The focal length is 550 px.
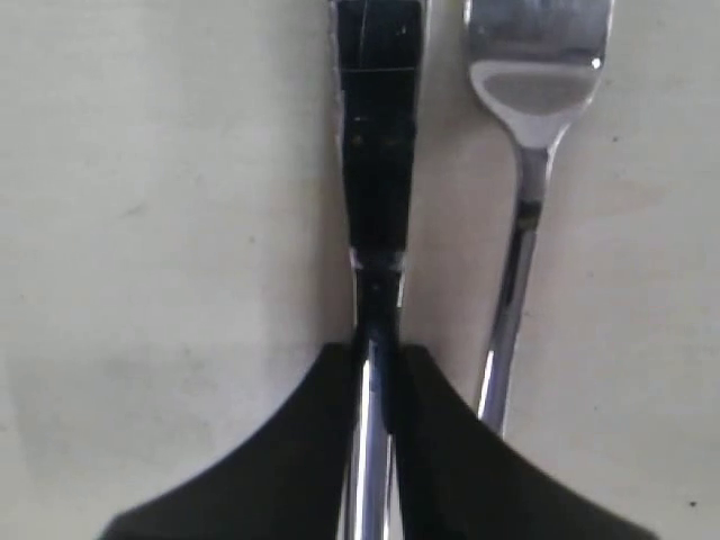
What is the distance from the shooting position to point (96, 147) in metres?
0.10

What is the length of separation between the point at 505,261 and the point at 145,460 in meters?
0.09

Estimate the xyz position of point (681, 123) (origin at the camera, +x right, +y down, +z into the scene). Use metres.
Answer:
(0.062, -0.024, 0.107)

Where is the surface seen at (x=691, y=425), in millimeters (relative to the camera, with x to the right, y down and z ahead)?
(79, 42, 133)

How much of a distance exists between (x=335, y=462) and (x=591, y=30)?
83mm

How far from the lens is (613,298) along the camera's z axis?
12.0 cm

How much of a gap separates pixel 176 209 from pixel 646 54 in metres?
0.09

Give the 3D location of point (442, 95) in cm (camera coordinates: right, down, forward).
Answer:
(1.6, -2.8, 10.3)

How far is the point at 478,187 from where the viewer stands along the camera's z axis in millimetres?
110

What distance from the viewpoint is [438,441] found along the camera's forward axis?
0.260 feet

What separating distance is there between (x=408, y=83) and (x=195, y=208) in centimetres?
4.8

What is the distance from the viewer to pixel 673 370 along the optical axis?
0.417ft

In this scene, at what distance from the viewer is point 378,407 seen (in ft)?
0.40

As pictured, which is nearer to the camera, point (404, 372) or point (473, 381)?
point (404, 372)

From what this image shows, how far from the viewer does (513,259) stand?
0.379ft

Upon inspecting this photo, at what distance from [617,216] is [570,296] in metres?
0.02

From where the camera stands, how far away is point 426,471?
0.247ft

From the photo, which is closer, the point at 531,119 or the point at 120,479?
the point at 531,119

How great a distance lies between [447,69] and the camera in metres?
0.10

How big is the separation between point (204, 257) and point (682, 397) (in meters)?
0.11
